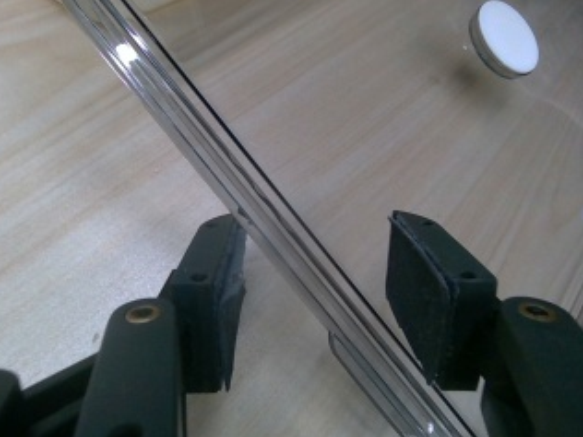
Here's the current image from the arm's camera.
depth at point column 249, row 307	12.2 cm
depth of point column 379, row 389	11.9 cm
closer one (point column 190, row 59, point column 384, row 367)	Point column 384, row 367
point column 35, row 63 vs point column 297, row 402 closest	Point column 297, row 402
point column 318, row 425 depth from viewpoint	11.4 cm
